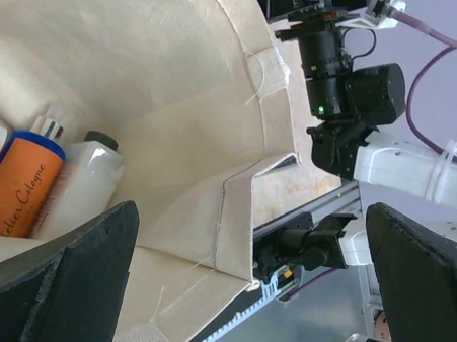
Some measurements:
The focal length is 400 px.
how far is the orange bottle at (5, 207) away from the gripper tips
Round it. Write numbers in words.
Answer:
Thirty centimetres
